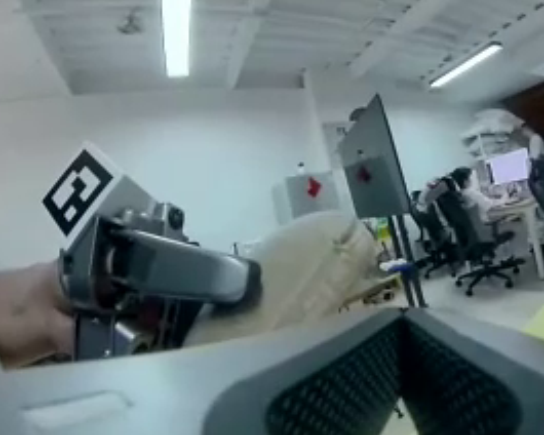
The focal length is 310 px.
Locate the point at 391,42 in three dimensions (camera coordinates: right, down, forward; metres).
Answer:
(1.144, -1.865, 2.790)

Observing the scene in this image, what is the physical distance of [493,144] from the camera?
3.70 metres

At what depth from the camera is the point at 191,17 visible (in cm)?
241.1

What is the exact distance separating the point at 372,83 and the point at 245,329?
13.941 ft

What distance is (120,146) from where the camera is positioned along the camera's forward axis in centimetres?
328.9

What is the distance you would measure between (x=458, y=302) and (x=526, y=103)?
404.6 centimetres

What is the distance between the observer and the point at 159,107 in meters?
3.39

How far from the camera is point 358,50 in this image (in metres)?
3.23

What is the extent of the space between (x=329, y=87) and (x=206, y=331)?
152.92 inches

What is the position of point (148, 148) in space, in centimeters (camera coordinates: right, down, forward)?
(-129.1, -65.6, 334.6)

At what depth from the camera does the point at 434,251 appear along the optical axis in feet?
11.56

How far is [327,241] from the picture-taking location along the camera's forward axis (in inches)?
7.52

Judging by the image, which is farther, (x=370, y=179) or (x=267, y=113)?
(x=267, y=113)

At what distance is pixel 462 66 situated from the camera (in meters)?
2.78

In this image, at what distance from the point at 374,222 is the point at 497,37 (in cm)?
285.8

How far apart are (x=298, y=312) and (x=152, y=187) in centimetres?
338.5

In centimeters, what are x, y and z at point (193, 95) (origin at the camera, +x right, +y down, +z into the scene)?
(-92.1, -129.4, 347.2)

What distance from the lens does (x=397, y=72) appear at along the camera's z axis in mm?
3771

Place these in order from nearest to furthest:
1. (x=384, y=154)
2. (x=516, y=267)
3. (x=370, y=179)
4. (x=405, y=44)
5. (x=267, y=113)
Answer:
(x=384, y=154), (x=370, y=179), (x=516, y=267), (x=405, y=44), (x=267, y=113)

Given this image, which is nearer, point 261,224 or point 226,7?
point 226,7

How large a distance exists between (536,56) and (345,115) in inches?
105.98

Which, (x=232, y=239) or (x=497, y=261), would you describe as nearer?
(x=497, y=261)

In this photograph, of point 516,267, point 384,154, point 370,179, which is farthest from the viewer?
point 516,267
